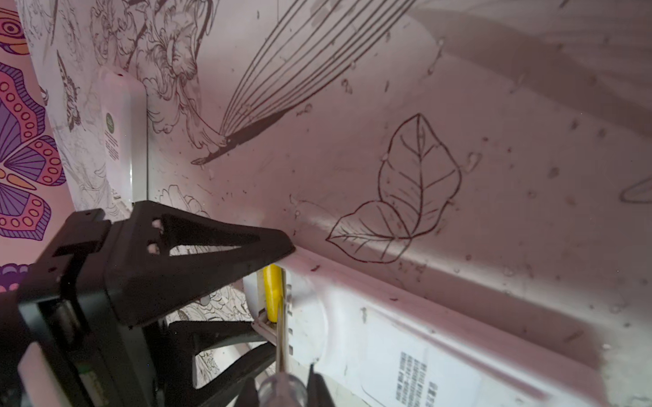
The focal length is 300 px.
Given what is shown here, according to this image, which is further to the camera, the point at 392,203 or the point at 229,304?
the point at 229,304

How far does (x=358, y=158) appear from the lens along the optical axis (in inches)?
5.09

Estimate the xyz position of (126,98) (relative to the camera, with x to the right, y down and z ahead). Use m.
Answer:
(-0.150, -0.074, 0.211)

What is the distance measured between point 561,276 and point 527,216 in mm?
19

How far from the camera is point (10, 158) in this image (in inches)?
16.40

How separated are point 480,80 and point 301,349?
0.432 ft

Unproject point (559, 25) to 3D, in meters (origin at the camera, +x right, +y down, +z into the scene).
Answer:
(0.058, -0.042, 0.089)

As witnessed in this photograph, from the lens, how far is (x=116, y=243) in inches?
4.39

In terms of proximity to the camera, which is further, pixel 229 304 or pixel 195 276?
pixel 229 304

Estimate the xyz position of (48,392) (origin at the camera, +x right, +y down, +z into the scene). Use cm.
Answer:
(-8.9, 5.7, 8.2)

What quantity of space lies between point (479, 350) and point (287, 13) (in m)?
0.140

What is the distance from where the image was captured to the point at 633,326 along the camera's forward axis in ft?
0.309

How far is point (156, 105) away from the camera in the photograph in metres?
0.214

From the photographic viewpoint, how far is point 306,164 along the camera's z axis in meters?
0.146

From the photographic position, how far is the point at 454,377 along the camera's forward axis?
0.107 m

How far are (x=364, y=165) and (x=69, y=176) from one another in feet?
1.625

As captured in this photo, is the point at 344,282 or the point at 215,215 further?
the point at 215,215

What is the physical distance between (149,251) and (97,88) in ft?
0.821

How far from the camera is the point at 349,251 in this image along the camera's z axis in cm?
14.3

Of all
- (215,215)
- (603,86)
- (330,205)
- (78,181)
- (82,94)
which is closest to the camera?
(603,86)

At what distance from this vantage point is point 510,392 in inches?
3.84

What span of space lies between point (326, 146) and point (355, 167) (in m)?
0.016

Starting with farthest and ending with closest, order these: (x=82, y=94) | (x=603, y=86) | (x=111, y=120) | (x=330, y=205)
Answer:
(x=82, y=94), (x=111, y=120), (x=330, y=205), (x=603, y=86)
